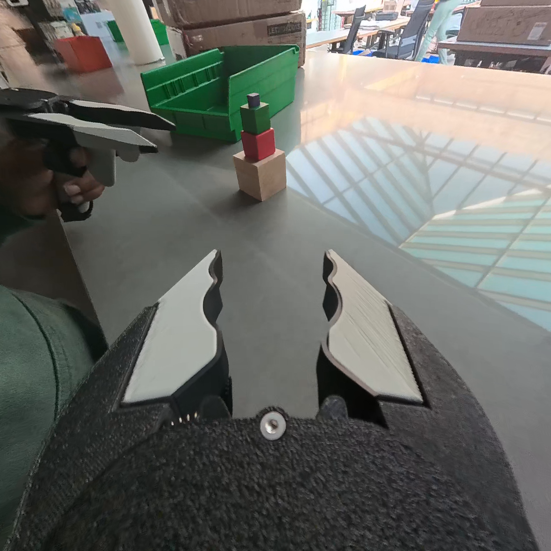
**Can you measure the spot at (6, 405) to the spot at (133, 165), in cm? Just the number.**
42.7

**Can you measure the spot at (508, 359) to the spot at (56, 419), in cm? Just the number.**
31.5

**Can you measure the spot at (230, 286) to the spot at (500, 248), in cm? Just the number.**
28.3

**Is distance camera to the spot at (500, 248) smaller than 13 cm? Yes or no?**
no

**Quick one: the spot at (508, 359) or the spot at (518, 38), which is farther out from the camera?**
spot at (518, 38)

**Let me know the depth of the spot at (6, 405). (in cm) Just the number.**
12.4

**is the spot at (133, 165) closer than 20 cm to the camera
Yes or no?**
no

